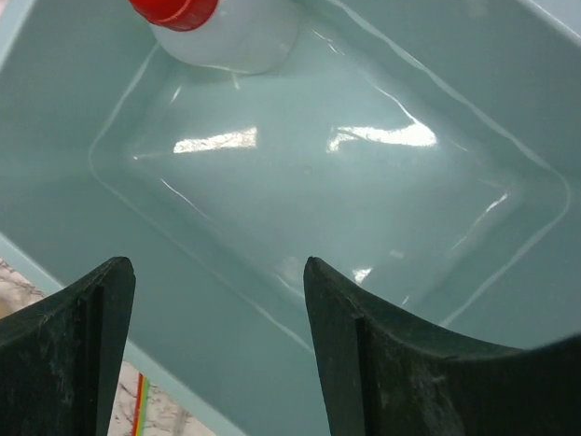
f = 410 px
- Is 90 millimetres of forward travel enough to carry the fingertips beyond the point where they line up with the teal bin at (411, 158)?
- No
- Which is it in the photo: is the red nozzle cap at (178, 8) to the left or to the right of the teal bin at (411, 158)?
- Left
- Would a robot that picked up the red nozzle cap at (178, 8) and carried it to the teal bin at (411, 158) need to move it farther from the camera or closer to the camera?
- Farther
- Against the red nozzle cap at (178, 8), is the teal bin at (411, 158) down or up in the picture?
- Down
